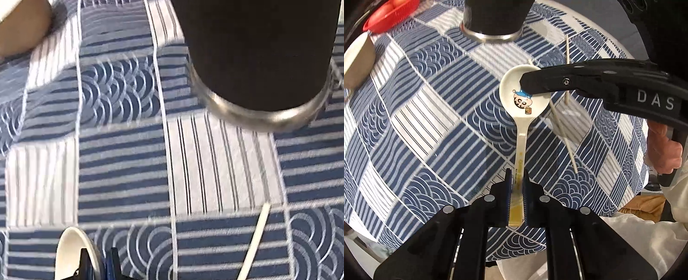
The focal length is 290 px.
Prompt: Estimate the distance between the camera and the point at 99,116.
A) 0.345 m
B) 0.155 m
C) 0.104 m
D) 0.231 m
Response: D

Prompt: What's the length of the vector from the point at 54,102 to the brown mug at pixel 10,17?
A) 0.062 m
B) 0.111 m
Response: B

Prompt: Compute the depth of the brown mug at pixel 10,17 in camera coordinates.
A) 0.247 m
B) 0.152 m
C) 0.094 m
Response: A

